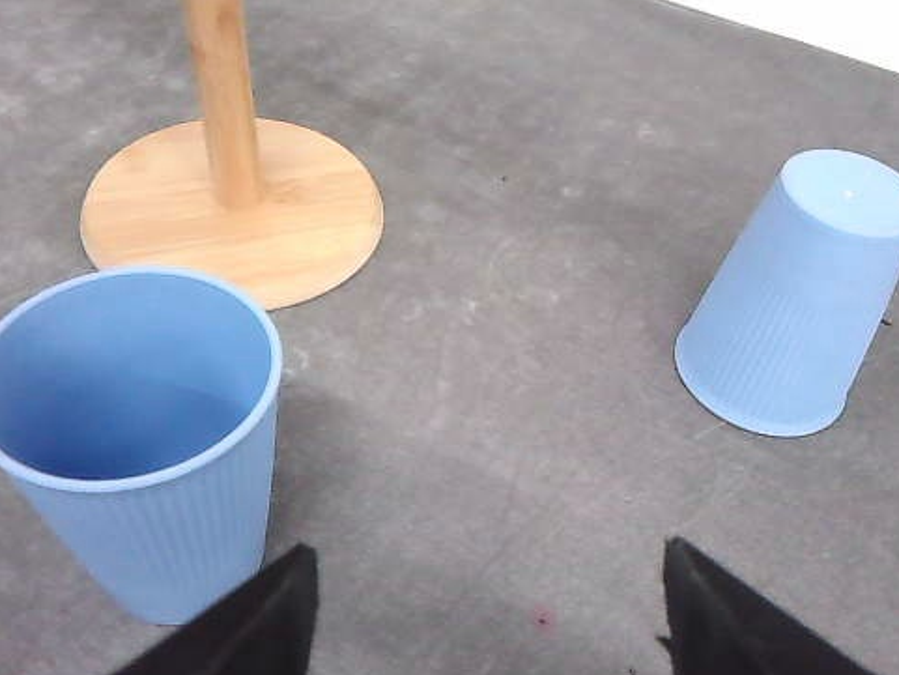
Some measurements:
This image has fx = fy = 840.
Do you know how wide the cup at pixel x=120, y=393 is in centimeters?
8.1
Quick one: depth of the cup at pixel x=120, y=393 in centimeters?
29.0
